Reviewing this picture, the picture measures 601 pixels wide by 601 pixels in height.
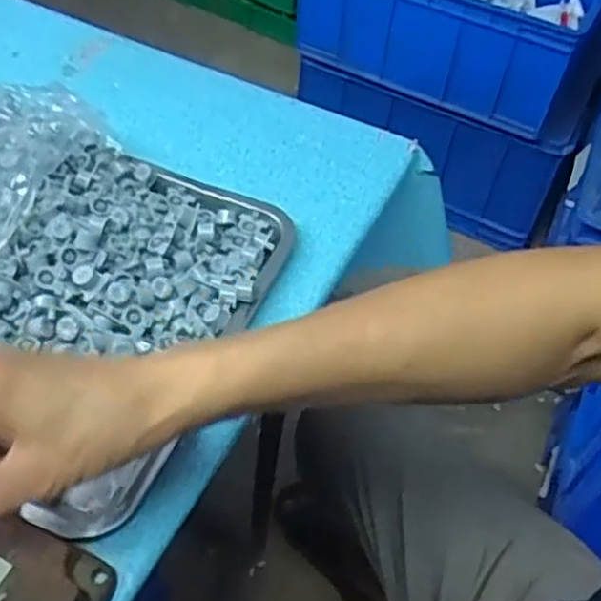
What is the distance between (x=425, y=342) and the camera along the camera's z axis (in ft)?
1.226

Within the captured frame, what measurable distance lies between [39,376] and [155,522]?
144mm

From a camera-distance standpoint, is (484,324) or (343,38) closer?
(484,324)

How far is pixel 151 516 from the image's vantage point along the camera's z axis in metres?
0.438

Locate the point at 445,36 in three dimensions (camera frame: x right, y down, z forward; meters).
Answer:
(0.262, -0.476, 1.322)

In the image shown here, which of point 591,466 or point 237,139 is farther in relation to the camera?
point 591,466

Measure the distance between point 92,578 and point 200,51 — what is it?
2.046 m

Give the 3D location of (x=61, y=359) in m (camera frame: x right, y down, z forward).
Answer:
(-0.113, 0.028, 0.344)

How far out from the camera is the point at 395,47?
1388mm

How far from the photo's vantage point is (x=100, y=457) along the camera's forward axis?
13.05 inches

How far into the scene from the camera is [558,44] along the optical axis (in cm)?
126.8

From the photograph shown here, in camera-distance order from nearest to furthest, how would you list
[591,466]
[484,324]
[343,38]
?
[484,324] → [591,466] → [343,38]

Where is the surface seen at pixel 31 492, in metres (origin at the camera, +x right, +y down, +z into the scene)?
(-0.122, 0.087, 0.331)

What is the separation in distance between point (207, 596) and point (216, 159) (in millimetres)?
724

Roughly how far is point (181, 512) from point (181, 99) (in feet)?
1.246

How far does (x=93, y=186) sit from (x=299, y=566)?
78.9cm

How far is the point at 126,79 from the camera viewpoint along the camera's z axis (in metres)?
0.670

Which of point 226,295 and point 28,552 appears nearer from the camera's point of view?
point 28,552

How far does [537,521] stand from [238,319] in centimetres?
33.0

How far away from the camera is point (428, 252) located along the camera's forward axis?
0.750 m

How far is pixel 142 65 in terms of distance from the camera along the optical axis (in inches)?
26.85

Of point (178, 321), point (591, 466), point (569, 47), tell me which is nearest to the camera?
point (178, 321)

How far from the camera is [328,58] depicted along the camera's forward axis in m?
1.458
